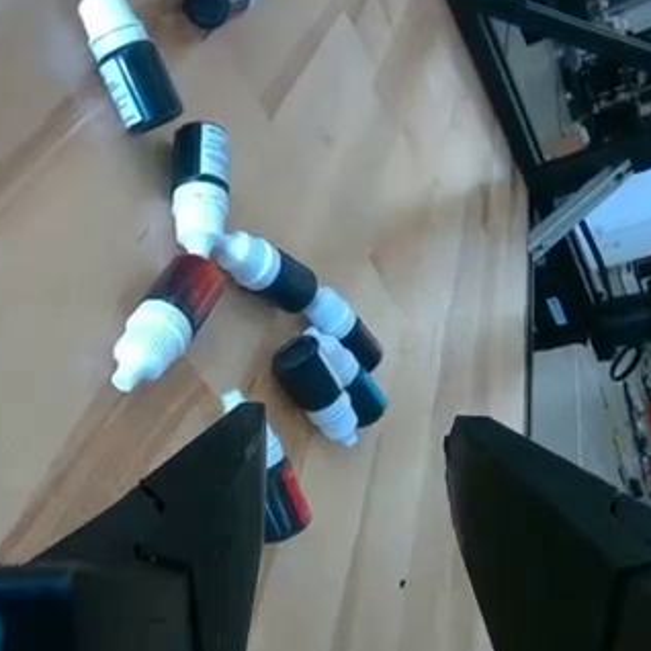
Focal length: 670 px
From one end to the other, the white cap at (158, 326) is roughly 2.5 centimetres.
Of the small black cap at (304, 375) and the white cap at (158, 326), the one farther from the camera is the small black cap.
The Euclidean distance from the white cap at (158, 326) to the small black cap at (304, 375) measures 7.2 centimetres.
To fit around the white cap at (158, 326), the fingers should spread 1.6 centimetres.
